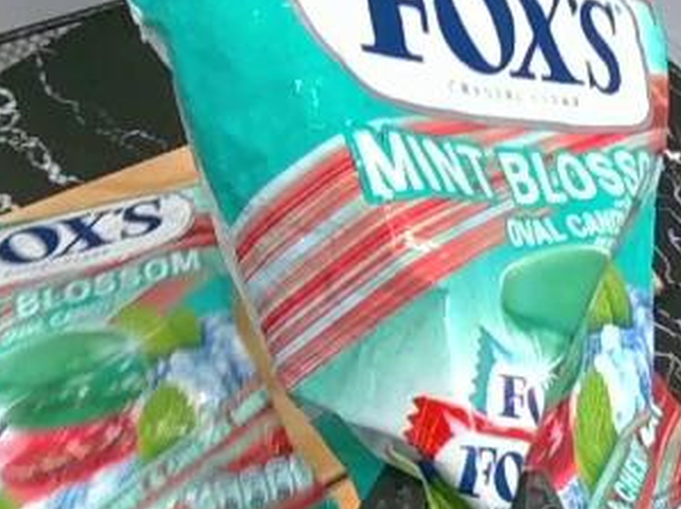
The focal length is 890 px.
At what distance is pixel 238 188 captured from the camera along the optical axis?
0.426 ft

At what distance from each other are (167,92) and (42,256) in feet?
1.00

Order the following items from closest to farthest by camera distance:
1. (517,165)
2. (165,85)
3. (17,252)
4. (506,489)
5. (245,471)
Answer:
(506,489) < (517,165) < (245,471) < (17,252) < (165,85)

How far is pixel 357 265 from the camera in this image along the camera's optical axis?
12.4cm

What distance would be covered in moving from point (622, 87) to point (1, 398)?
0.730 ft

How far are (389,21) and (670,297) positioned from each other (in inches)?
18.61

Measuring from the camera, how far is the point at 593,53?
0.15 m

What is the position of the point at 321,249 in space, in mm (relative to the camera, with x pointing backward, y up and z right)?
(-126, 0, -2)

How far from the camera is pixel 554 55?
0.15m

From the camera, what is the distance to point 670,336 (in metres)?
0.55

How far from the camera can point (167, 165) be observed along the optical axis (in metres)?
0.39

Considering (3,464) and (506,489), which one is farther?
(3,464)

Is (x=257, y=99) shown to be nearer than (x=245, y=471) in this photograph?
Yes

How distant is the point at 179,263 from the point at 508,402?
0.20 metres

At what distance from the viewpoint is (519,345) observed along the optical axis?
0.420 feet

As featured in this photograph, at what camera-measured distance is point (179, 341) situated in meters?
0.30

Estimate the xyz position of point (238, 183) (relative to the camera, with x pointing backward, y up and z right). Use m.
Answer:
(-0.130, 0.009, -0.014)

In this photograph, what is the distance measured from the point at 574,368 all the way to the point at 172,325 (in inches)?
7.10

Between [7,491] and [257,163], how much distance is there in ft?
0.67

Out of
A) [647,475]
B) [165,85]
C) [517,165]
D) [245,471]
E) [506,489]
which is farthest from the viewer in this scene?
[165,85]

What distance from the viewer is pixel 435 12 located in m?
0.14

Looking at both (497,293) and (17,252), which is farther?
(17,252)

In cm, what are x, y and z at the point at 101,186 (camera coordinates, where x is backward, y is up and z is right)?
(-38.1, 2.6, -9.3)
